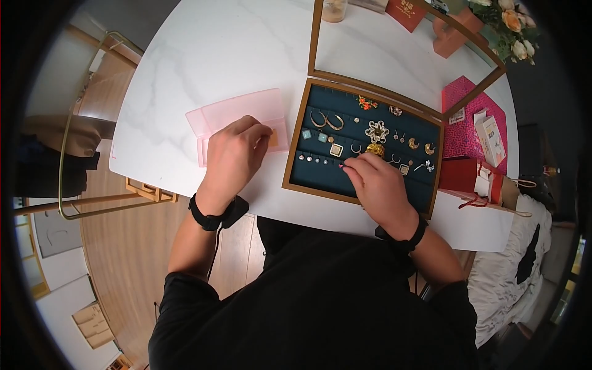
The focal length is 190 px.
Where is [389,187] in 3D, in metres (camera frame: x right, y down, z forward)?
(0.129, -0.005, 0.262)

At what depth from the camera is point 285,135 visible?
15.52 inches

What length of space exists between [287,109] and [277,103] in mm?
56

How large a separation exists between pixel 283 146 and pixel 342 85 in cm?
19.1

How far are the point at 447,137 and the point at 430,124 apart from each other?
5.6 cm

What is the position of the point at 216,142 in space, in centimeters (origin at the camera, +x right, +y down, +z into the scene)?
(-12.5, -7.1, 25.0)

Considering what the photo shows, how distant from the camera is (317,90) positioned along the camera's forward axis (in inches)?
14.38

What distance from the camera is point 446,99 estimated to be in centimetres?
35.2

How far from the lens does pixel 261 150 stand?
0.988ft

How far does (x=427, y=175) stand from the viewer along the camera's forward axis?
36.9 cm

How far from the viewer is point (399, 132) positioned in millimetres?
367

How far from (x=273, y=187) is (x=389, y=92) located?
342 millimetres

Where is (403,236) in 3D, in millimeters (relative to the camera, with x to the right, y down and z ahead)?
(173, 78, 284)

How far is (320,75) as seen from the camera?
34.4cm

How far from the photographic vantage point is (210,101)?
38.6 cm

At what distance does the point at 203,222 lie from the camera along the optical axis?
271 millimetres

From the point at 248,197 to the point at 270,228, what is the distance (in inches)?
5.27

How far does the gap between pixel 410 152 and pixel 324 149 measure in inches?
7.85
